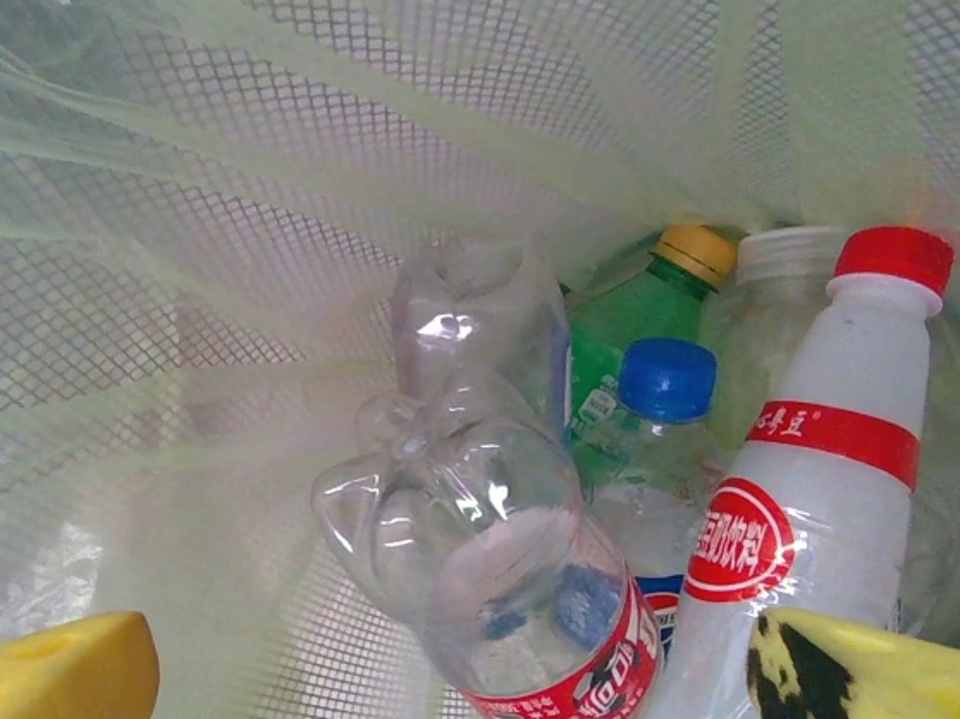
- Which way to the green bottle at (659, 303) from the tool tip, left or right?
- I'd say right.
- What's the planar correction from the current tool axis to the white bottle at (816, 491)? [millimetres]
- It's 99 millimetres to the right and 31 millimetres down.
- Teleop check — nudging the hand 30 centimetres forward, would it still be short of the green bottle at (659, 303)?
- No
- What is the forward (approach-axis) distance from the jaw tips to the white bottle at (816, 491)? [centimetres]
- Roughly 8.2 centimetres.
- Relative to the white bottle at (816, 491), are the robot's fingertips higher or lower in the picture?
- In the picture, the robot's fingertips appear lower than the white bottle at (816, 491).
